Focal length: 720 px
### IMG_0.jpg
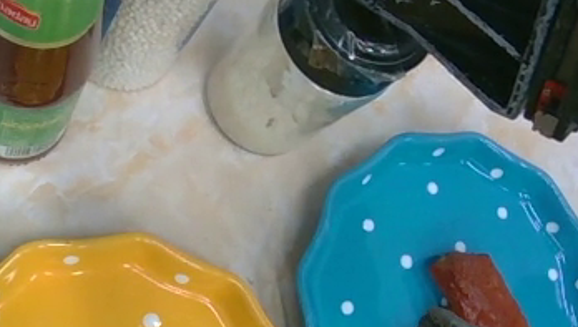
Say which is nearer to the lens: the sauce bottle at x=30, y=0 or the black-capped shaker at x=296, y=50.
the sauce bottle

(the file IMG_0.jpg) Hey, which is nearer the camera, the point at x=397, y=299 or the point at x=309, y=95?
the point at x=309, y=95

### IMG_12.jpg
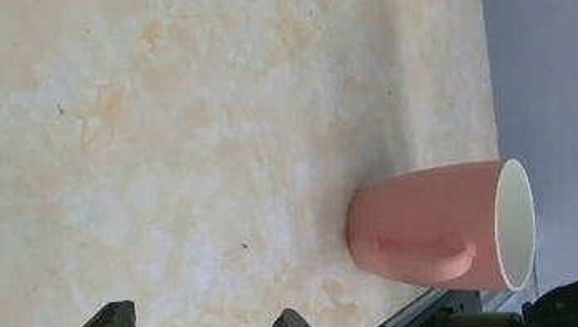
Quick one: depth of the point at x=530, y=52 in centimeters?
about 83.4 cm

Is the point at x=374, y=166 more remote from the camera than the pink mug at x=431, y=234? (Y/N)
Y

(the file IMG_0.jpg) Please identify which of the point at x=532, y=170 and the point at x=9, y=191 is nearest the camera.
the point at x=9, y=191

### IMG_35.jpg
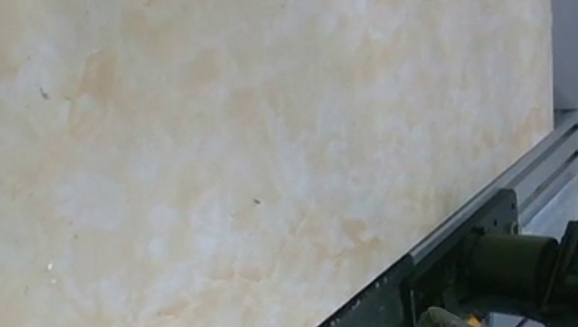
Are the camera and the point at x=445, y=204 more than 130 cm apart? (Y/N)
N

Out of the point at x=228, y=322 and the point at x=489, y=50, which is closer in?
the point at x=228, y=322

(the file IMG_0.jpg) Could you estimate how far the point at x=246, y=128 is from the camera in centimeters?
about 36.8 cm

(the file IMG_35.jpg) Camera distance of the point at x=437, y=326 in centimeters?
about 13.6 cm

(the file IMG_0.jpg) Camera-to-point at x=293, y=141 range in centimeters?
about 37.8 cm

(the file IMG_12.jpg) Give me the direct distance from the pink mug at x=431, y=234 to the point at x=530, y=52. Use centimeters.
about 45.6 cm

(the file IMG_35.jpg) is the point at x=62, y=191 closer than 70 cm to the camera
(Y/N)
Y

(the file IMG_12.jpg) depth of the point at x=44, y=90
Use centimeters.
about 28.7 cm

